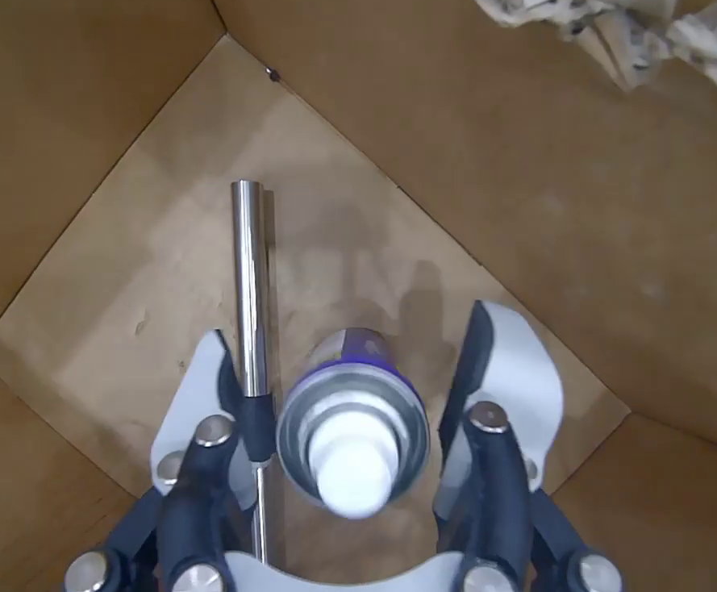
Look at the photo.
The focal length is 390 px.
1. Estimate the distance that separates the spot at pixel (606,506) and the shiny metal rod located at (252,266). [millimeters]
201 mm.
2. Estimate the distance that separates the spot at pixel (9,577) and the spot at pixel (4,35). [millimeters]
192 mm.
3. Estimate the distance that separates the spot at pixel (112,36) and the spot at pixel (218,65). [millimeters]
61 mm.
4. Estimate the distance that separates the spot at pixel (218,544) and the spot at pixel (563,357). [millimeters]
194 mm.
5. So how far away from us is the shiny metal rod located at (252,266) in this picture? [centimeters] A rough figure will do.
19 cm.
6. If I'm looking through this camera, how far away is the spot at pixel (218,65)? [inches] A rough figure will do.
8 in.
